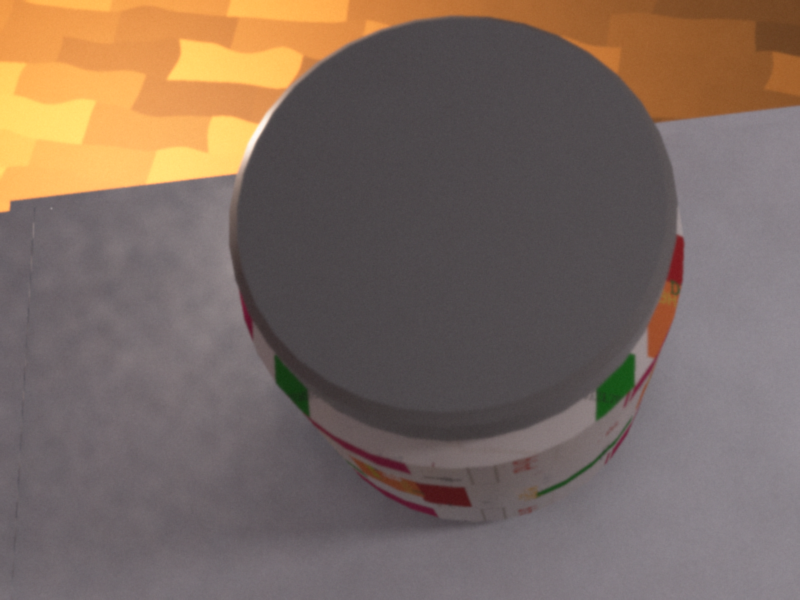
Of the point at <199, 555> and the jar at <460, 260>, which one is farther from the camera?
The point at <199, 555>

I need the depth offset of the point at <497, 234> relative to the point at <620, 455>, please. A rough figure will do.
-79 mm

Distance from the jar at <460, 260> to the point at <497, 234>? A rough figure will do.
8 mm

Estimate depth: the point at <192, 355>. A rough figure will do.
277 mm

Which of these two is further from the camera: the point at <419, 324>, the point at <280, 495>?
The point at <280, 495>

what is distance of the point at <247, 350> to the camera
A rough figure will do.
276 mm

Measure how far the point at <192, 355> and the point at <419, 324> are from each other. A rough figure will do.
121 mm

